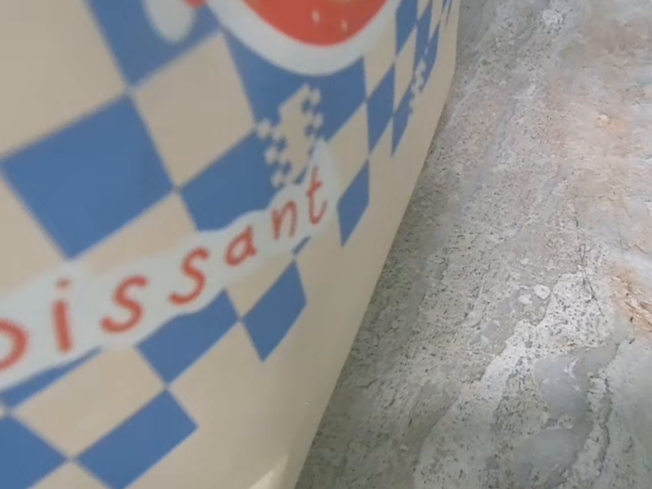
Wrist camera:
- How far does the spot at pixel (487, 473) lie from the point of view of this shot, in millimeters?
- ~167mm.
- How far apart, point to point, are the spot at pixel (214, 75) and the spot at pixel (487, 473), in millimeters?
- ~142mm.
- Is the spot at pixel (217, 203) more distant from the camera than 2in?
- Yep.
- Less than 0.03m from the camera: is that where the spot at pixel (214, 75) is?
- Nope.
